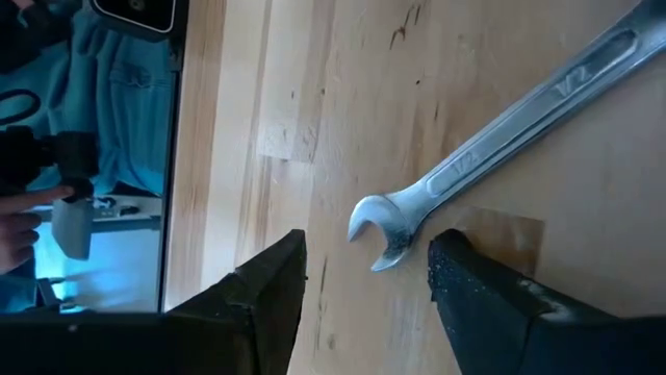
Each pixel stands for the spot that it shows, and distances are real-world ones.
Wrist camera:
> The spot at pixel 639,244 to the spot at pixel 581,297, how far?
1.5 cm
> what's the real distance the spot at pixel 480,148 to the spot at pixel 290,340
6.8 cm
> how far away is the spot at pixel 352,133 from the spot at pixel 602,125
6.3 cm
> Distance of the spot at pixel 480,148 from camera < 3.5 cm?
no
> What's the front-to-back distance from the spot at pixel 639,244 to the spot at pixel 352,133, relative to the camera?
4.4 cm
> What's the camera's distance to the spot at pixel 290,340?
8.9 cm
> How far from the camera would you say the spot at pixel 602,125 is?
6.6 cm
